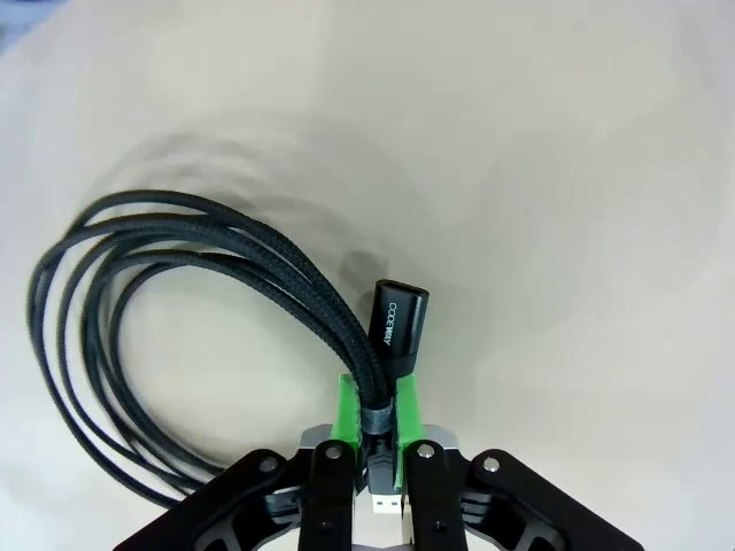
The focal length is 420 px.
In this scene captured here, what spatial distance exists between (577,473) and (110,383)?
24.8 centimetres

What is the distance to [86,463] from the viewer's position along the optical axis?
0.219 meters

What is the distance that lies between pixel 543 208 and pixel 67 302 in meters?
0.210

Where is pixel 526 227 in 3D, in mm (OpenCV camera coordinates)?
(57, -21, 142)

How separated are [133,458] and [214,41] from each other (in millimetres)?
207

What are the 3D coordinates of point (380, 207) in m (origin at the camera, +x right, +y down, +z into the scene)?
(0.004, -0.028, 0.142)

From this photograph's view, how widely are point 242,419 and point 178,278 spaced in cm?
7.5

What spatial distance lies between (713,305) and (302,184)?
0.635 feet

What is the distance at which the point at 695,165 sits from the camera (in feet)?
0.412

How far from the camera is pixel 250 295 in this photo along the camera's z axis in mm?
159

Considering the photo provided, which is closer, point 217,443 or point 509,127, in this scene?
point 509,127

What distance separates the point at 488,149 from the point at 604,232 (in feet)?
0.185

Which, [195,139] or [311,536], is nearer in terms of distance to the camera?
[311,536]

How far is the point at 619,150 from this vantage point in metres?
0.127

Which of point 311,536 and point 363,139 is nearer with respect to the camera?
point 311,536

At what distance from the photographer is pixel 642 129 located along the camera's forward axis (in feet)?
0.403

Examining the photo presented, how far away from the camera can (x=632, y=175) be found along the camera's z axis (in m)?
0.130

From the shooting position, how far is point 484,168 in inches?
5.29

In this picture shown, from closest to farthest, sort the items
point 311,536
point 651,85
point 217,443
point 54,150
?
1. point 311,536
2. point 651,85
3. point 54,150
4. point 217,443

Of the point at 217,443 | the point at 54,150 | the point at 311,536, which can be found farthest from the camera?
the point at 217,443

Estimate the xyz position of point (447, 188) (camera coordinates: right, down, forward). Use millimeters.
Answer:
(27, -34, 138)

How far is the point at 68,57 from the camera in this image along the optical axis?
0.392 ft

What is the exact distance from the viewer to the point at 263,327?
16.4 centimetres
